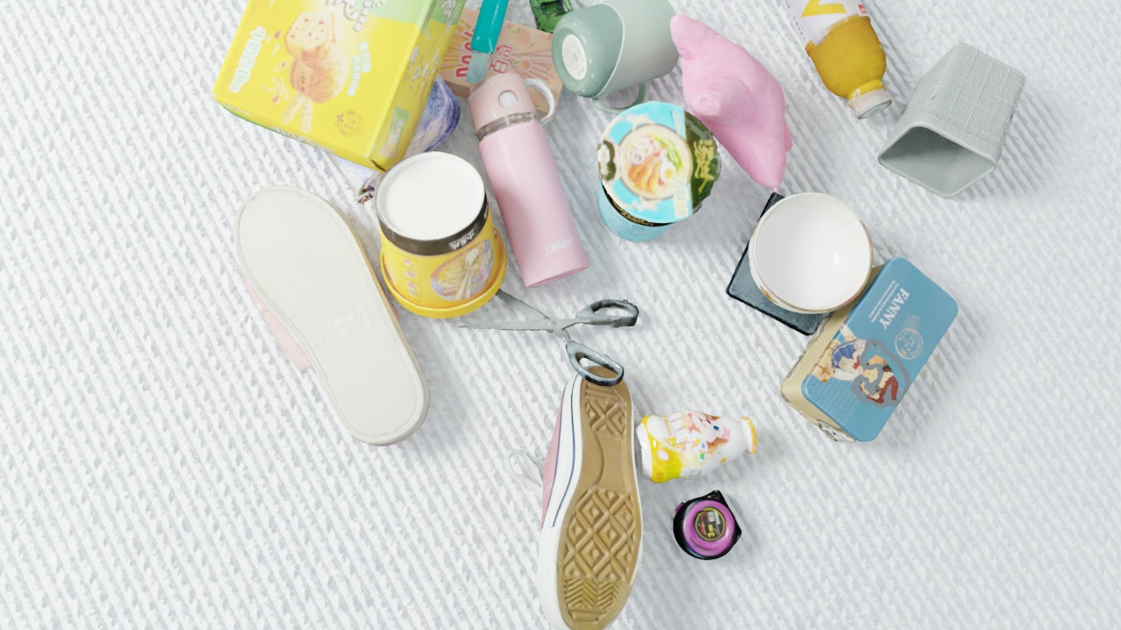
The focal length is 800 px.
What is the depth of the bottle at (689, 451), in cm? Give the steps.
Edges: (640, 451), (755, 432)
True size across the view ≈ 10.8 cm
Size in the image = sqrt((755 - 640)^2 + (451 - 432)^2) = 117 px
Depth = focal length * true size / size in the image = 800 * 10.8 / 117 = 73.8 cm
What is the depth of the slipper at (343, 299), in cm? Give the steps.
Edges: (264, 188), (394, 444)
True size across the view ≈ 26.7 cm
Size in the image = sqrt((394 - 264)^2 + (444 - 188)^2) = 287 px
Depth = focal length * true size / size in the image = 800 * 26.7 / 287 = 74.4 cm
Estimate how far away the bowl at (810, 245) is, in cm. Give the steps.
Edges: (747, 252), (872, 252)
True size across the view ≈ 11.9 cm
Size in the image = 872 - 747 = 125 px
Depth = focal length * true size / size in the image = 800 * 11.9 / 125 = 76.2 cm
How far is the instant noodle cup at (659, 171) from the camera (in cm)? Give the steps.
Edges: (651, 101), (651, 239)
True size across the view ≈ 13.0 cm
Size in the image = 239 - 101 = 138 px
Depth = focal length * true size / size in the image = 800 * 13.0 / 138 = 75.4 cm
